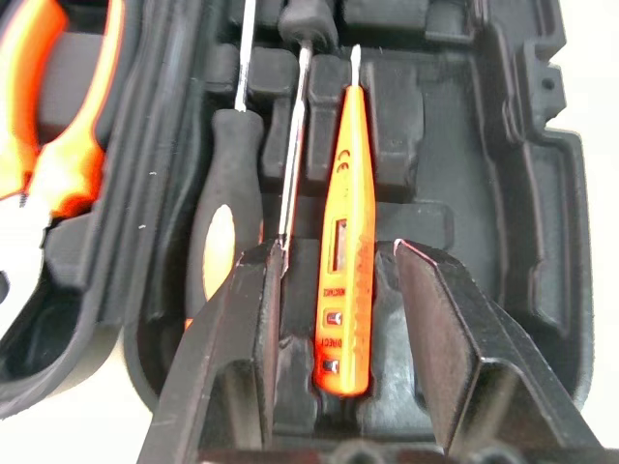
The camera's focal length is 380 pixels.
nearer to lens (the surface at column 590, row 263 / the surface at column 457, row 361): the surface at column 457, row 361
3D dist the surface at column 356, row 65 to the thin orange screwdriver at column 347, row 243: 7.2 cm
3D distance between the surface at column 312, row 216 and the surface at column 326, row 85: 4.8 cm
the surface at column 356, row 65 z distance from camera: 14.6 cm
